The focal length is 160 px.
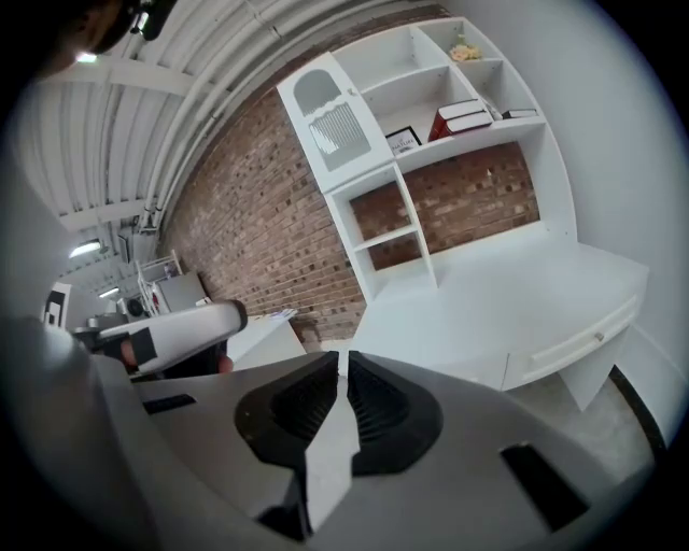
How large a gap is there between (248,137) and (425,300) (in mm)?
1609

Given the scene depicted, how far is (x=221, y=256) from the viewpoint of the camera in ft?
4.662

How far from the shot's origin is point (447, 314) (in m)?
0.417

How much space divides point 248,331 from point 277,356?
31.6 centimetres

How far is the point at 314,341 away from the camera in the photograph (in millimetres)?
1320

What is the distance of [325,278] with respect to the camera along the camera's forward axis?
42.93 inches

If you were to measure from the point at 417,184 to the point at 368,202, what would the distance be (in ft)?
0.894

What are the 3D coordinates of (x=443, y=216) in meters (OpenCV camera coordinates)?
(0.510, -0.293, 0.742)

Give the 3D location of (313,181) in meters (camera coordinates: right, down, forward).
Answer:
(-0.188, -0.562, 0.905)

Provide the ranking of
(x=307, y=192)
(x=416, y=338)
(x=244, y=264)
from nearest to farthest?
(x=416, y=338) → (x=307, y=192) → (x=244, y=264)

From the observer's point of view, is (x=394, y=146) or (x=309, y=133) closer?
(x=309, y=133)

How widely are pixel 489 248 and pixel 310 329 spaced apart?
1.327 meters

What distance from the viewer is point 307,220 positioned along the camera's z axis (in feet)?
3.282

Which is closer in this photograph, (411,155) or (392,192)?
(411,155)

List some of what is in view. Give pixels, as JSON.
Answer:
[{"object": "wide drawer", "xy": [577, 342]}]

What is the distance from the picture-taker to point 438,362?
294mm

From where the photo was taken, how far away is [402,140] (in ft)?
2.005

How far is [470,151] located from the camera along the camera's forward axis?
57.9 centimetres
